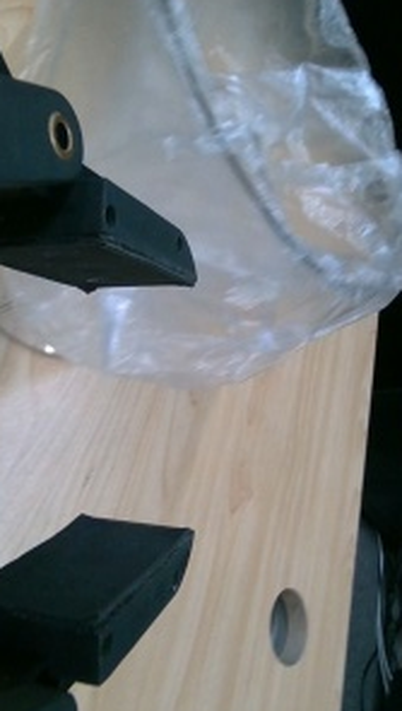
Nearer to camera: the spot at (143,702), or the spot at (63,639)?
The spot at (63,639)
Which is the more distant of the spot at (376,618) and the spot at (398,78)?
The spot at (376,618)
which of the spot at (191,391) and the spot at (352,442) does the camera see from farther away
The spot at (352,442)
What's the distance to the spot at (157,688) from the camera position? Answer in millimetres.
Around 273 mm
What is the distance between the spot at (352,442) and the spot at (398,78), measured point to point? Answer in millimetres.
Around 849 mm
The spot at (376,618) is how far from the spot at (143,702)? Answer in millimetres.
Around 1831 mm
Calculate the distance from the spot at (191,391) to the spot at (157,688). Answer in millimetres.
Around 170 mm
